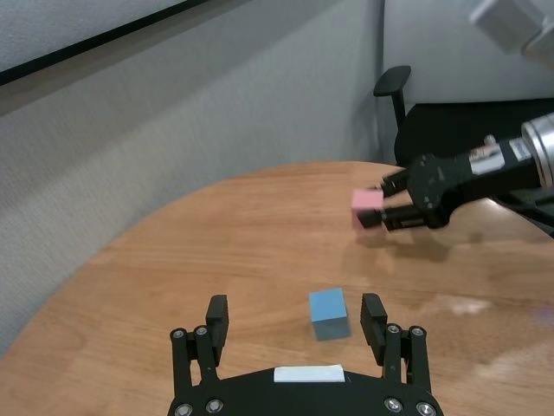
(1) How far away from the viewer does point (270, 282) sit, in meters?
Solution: 0.37
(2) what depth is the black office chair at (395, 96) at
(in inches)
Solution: 46
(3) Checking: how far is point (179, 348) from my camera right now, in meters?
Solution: 0.14
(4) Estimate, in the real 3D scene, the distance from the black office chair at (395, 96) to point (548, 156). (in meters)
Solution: 1.01
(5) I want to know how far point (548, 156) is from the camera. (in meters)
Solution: 0.25
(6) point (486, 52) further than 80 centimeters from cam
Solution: yes
